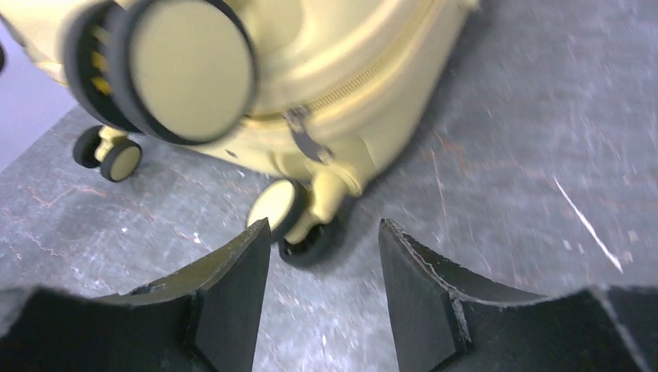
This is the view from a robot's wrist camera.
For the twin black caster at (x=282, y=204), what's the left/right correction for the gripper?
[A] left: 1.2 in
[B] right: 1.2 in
[A]
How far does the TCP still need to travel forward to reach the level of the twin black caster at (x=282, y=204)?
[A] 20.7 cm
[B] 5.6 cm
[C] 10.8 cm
[B]
